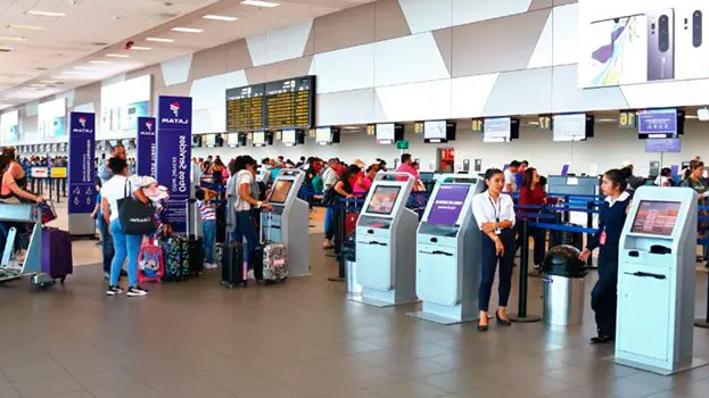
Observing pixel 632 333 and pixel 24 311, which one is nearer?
pixel 632 333

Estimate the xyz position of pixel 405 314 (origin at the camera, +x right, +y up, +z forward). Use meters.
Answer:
(0.55, -1.24, 8.37)

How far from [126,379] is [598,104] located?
9.07 metres

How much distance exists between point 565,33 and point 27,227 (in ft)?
28.3

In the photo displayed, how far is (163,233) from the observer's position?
1067 cm

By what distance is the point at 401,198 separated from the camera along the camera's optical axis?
8876mm

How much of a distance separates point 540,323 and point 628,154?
26.9 feet

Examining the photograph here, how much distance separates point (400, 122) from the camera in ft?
53.2

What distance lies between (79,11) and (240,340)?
426 inches

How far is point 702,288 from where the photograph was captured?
10540mm

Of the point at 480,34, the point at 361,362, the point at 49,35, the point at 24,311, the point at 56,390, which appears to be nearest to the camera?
the point at 56,390

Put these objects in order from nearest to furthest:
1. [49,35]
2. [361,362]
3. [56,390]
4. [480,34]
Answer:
[56,390] → [361,362] → [480,34] → [49,35]

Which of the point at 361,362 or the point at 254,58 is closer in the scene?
the point at 361,362

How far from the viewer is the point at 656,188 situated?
254 inches

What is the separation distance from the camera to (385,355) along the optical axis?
6592 millimetres

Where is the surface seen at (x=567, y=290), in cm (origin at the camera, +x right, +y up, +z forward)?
(216, -93, 798)

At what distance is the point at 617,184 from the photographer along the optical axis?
707cm

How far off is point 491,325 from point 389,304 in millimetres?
1385

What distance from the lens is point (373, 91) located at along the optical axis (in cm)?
1670

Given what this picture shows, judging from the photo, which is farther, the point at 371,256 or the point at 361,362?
the point at 371,256

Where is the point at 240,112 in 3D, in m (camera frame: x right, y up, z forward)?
(-3.11, 2.37, 21.30)

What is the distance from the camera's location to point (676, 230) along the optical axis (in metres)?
6.11

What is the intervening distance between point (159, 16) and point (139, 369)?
1146 centimetres
